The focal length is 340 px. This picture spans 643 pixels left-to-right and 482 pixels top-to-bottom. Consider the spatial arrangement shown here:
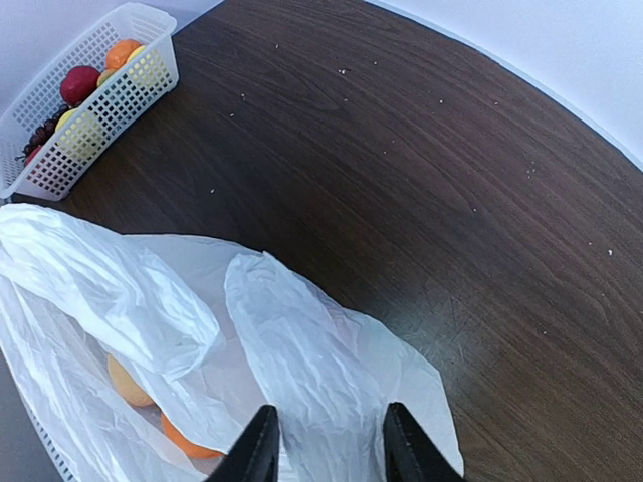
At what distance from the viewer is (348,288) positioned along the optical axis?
1.064 ft

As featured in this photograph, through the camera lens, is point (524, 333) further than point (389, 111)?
No

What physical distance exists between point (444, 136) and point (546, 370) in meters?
0.282

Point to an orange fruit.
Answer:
(186, 442)

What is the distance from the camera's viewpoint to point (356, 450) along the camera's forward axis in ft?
0.272

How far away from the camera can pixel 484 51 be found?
16.75 inches

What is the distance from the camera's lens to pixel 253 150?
15.57 inches

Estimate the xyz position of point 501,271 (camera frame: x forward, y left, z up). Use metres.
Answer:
(0.312, -0.177, -0.033)

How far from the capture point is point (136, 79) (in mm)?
380

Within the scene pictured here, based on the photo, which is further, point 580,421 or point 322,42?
point 322,42

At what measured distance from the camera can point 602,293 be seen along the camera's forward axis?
0.286 meters

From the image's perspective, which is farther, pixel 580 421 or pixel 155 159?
pixel 155 159

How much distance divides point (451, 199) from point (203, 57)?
44.3cm

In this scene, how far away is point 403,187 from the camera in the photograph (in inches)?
14.01

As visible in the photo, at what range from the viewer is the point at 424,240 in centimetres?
33.2

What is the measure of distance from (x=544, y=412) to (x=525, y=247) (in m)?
0.171

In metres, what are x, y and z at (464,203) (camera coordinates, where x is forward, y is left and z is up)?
(0.342, -0.147, 0.038)

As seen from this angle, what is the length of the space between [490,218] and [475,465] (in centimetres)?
25.0

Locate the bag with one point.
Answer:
(331, 351)
